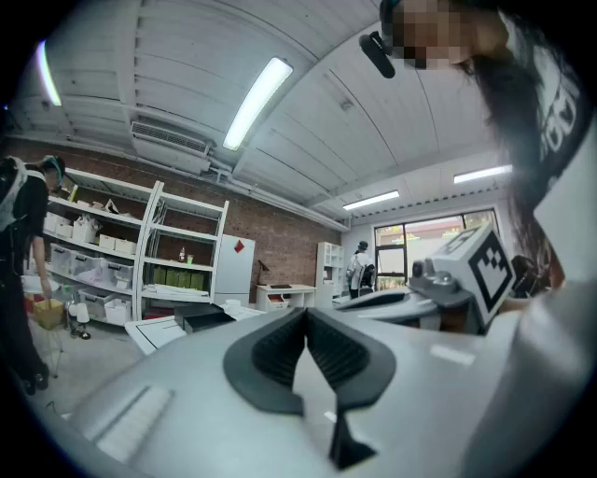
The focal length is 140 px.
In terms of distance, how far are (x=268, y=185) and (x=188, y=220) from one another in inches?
72.92

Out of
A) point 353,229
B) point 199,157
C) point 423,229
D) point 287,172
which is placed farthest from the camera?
point 353,229

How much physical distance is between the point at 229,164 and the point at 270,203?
3.890 ft

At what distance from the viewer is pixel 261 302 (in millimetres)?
2456

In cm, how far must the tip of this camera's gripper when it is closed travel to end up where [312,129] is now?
218.8

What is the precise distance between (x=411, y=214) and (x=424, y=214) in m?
0.424

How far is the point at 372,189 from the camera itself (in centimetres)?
298.1

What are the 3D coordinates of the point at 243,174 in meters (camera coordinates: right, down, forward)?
(-1.247, -1.367, 2.708)

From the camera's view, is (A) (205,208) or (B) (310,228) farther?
(B) (310,228)

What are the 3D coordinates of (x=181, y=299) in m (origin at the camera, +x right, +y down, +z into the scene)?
(-1.581, 0.797, 1.413)

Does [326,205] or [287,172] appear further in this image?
[326,205]

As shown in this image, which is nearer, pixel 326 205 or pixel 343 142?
pixel 343 142

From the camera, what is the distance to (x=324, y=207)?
4111 mm

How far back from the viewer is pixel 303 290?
9.464ft

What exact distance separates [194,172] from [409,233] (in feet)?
18.206

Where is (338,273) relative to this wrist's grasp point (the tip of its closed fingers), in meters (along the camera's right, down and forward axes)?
(1.107, 1.041, 4.158)

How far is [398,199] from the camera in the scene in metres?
3.205

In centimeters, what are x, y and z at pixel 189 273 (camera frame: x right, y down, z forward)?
(-167.7, 51.8, 173.1)

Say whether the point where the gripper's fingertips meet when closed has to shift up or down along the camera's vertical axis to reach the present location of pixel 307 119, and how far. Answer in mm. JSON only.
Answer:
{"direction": "up", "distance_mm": 1596}

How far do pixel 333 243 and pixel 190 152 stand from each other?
4432mm

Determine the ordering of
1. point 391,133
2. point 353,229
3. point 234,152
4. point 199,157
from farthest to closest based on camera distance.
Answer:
point 353,229 > point 234,152 > point 199,157 > point 391,133

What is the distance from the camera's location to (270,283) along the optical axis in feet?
9.995

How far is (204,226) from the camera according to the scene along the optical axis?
2.275 metres

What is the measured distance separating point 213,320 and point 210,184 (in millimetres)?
2673

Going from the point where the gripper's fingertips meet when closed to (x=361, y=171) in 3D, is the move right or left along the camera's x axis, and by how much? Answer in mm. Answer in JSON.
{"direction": "right", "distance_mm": 1104}

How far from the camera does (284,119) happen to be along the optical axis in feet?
4.941

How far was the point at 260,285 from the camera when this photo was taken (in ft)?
9.255
